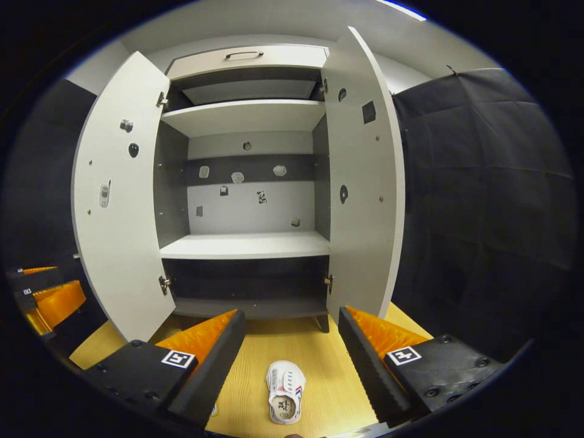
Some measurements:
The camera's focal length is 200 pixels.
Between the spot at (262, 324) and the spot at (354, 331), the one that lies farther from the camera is the spot at (262, 324).
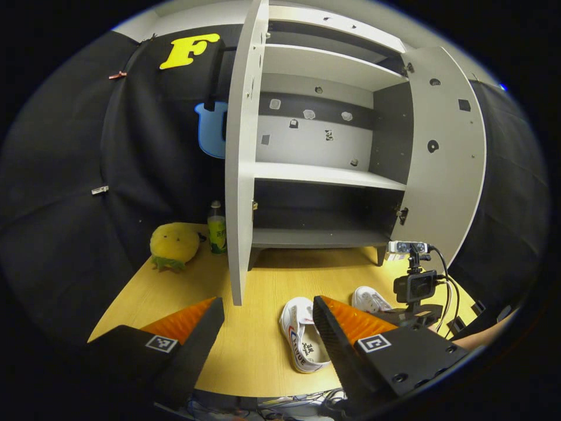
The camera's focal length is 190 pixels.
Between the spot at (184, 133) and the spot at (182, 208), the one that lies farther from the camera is the spot at (182, 208).
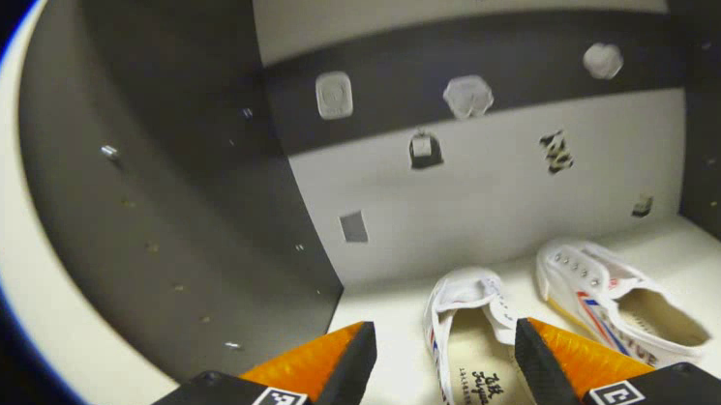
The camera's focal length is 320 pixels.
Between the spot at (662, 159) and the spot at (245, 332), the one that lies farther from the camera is the spot at (662, 159).
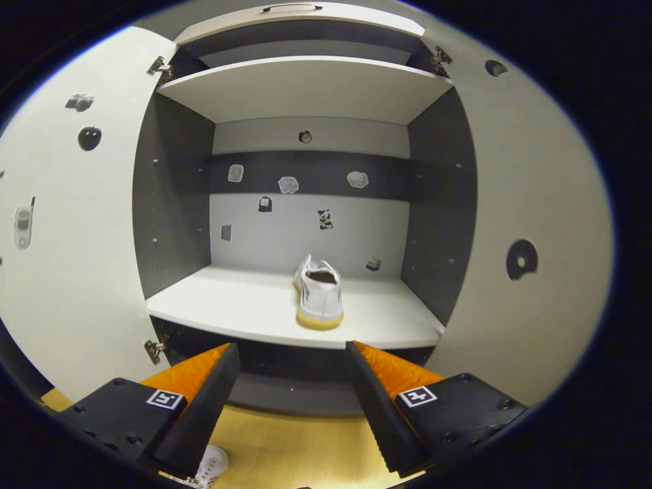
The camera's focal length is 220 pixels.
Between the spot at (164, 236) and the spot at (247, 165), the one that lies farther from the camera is the spot at (247, 165).
